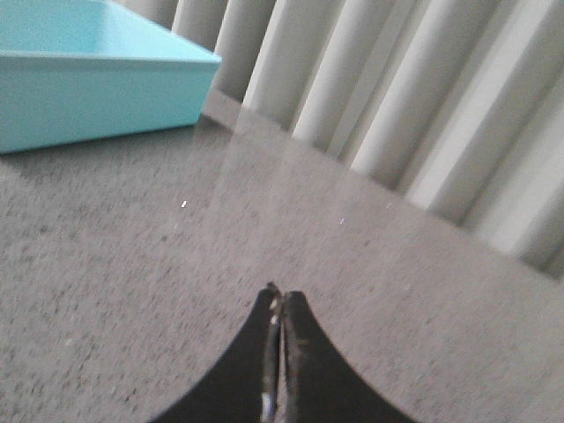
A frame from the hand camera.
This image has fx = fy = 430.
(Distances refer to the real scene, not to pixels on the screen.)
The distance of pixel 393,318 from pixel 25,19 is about 59.2 cm.
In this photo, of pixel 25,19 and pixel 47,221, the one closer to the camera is pixel 47,221.
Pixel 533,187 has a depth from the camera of 61.0 cm.
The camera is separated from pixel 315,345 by 8.3 cm.
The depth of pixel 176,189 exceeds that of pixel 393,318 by 6.0 cm.
